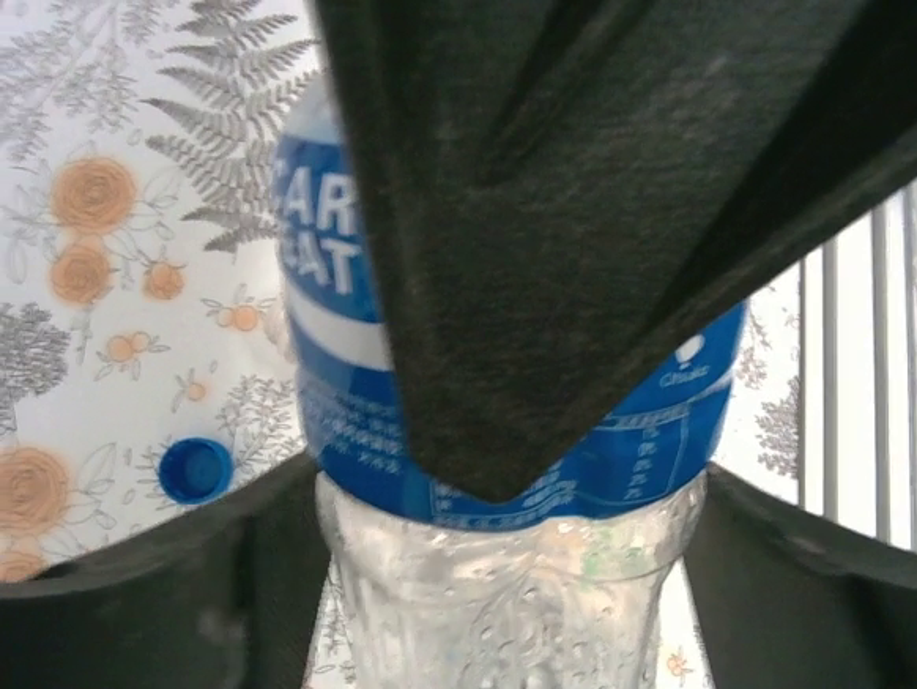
what side of the blue cap at x=197, y=469 is the gripper on, horizontally speaking, in this image? right
Does the wider bottle appear to the left or to the right of the blue cap at x=197, y=469 in the frame? right
Judging by the photo, is the blue label more to the left or more to the right than the wider bottle? right
The wider bottle is staying where it is; to get the blue cap at x=197, y=469 there, must it go farther from the camera or closer to it? closer
To get the blue label over to the blue cap at x=197, y=469, would it have to move closer to the camera or farther from the camera? farther
